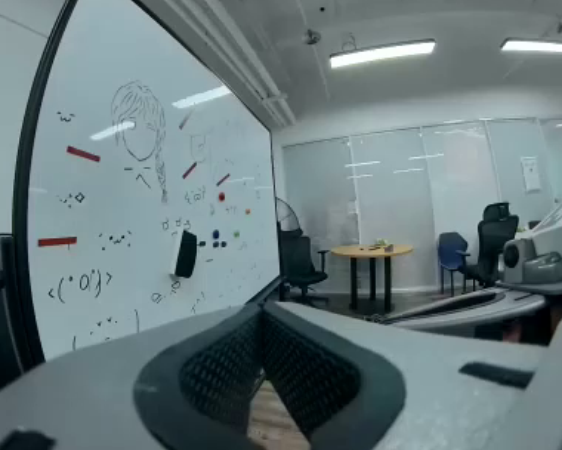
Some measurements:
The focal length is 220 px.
Quick check: how far is the surface at column 195, row 39 from the eraser near column 187, row 255 in metres? Number only.
1.96
What is the distance between the camera and the surface at column 303, row 169 in metres? Number only.
3.43
In this image, is the eraser near column 187, row 255 over 0.9 m away from the camera? Return a boolean.
false
Depth of the surface at column 357, row 231 from the viewer in metres? Number only.
3.28
Of the two, the surface at column 280, row 332 and the surface at column 195, row 39, which one is farther back?
surface at column 195, row 39
what depth is the surface at column 448, row 199 at
I need it in metres. Number only.
2.89
In this picture, how far from the camera is the surface at column 329, row 255 in metres? Number only.
3.25
Between the surface at column 448, row 199 and the surface at column 280, row 332, how far is it in metres? Number only.
3.73
